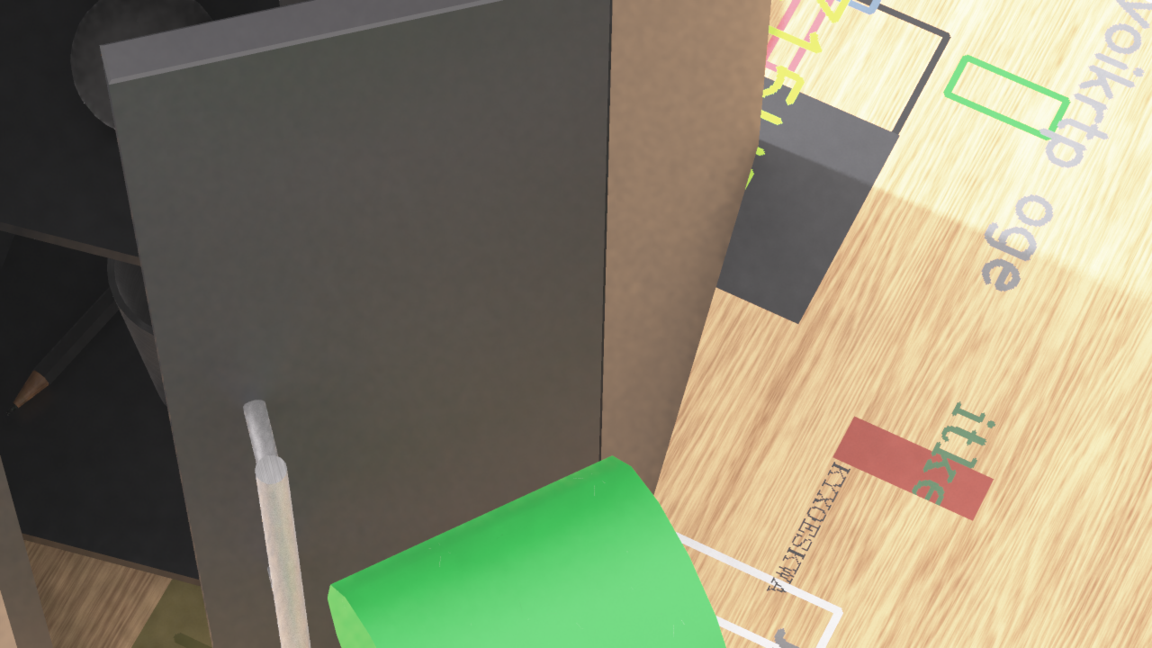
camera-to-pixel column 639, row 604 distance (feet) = 4
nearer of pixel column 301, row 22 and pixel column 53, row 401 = pixel column 301, row 22
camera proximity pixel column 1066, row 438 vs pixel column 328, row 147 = pixel column 328, row 147
